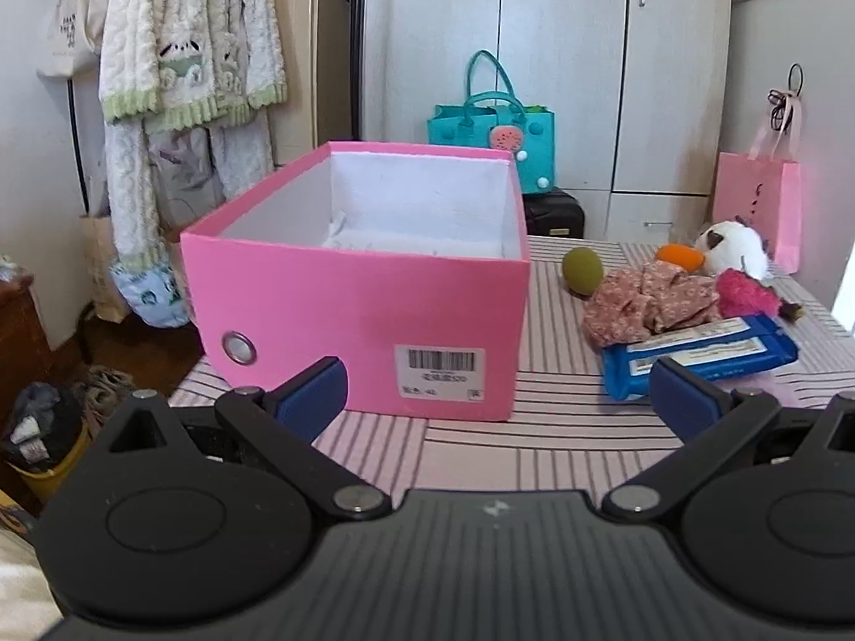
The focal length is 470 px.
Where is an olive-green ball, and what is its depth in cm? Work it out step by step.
Position in the image: (582, 271)
Edges: (567, 291), (594, 252)
Span in the image = sqrt((594 - 567)^2 + (291 - 252)^2) = 47 px
Physical span: about 4.3 cm
Distance from the camera = focal length * physical span / span in the image = 470 * 4.3 / 47 = 43.0 cm
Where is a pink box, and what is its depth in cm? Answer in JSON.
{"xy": [365, 317], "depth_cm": 24.1}
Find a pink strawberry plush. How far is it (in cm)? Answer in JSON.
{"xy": [746, 291], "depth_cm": 34.0}
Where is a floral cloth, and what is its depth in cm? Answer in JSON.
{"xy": [648, 299], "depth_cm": 31.9}
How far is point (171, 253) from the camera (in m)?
0.968
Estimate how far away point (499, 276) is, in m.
0.232
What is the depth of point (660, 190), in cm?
130.7
